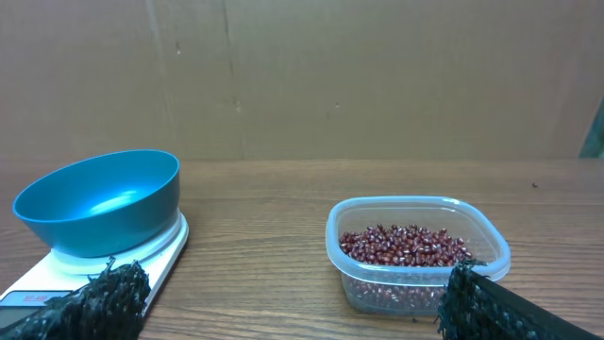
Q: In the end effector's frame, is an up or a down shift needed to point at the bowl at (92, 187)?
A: It's down in the gripper's frame.
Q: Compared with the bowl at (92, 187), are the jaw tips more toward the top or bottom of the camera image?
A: The jaw tips are closer to the bottom edge than the bowl at (92, 187).
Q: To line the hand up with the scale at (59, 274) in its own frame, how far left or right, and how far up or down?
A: It's 26.0 centimeters left and 16.9 centimeters down.
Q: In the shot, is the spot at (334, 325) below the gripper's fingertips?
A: Yes.
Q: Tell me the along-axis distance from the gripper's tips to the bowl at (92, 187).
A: Approximately 28.6 centimeters.
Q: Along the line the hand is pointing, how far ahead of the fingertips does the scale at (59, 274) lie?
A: 17.7 centimeters in the pointing direction.
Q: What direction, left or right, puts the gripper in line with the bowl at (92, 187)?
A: Left, I think.
